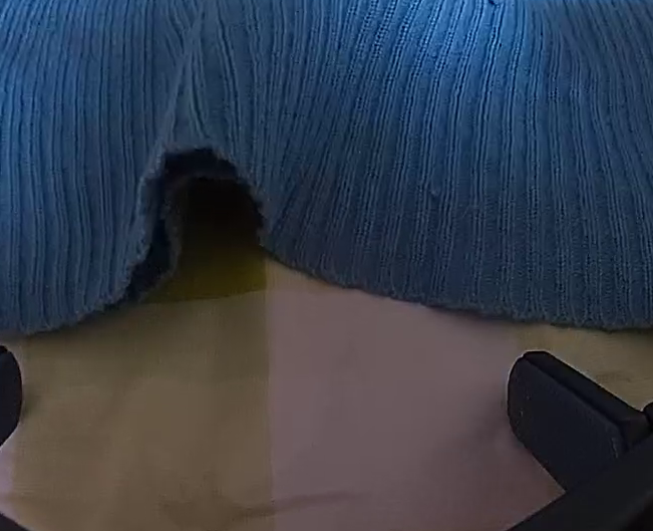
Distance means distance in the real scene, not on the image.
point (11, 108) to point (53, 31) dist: 36 millimeters
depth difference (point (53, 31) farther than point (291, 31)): 41 millimeters
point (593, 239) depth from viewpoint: 170 millimeters
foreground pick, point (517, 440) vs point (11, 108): point (517, 440)
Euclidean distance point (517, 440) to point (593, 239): 51 millimeters
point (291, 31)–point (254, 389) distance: 80 millimeters
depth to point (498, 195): 176 millimeters
